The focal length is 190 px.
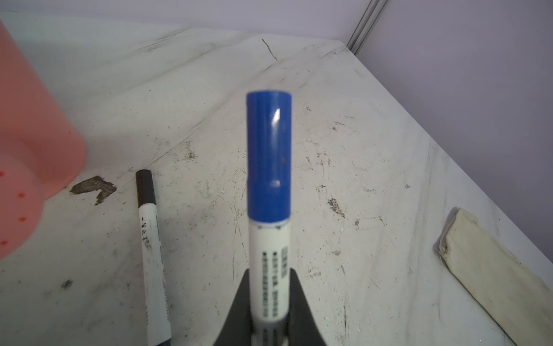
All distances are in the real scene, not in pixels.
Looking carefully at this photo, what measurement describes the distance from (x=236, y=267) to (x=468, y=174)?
53.9 centimetres

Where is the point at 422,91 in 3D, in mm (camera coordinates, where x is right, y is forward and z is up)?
(365, 470, 178)

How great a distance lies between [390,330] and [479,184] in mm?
419

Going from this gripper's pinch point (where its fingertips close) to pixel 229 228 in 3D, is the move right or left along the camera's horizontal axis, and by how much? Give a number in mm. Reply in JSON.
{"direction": "left", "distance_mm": 41}

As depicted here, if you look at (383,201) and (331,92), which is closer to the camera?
(383,201)

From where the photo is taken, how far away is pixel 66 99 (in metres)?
0.21

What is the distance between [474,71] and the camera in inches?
15.48

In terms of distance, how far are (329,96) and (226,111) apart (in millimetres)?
217

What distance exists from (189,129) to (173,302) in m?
0.17

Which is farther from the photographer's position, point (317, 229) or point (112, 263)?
point (317, 229)

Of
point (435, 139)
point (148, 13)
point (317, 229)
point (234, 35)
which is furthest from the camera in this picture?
point (435, 139)

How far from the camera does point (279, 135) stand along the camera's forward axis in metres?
0.05

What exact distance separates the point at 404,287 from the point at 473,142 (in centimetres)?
38.6

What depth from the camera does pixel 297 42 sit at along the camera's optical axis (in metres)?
0.46

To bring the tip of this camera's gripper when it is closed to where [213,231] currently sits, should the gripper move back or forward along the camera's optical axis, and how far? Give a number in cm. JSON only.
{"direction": "forward", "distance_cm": 9.4}

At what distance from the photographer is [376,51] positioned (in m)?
0.54

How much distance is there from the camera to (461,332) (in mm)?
214

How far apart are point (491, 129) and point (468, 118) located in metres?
0.04

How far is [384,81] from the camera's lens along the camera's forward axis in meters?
0.53

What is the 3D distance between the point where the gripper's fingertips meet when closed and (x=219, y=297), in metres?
0.09

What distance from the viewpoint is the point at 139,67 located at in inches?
10.57

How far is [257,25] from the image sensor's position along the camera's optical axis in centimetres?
41.4

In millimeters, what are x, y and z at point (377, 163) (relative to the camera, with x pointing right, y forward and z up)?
(177, 323, 11)

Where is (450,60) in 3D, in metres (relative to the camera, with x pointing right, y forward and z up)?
(0.388, 0.420, 0.222)

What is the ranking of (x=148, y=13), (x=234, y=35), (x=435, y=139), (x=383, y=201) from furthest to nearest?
(x=435, y=139), (x=234, y=35), (x=148, y=13), (x=383, y=201)

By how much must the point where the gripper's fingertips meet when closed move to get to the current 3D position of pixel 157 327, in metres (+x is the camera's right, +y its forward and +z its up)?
(-0.078, 0.040, -0.051)

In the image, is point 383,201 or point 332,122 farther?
point 332,122
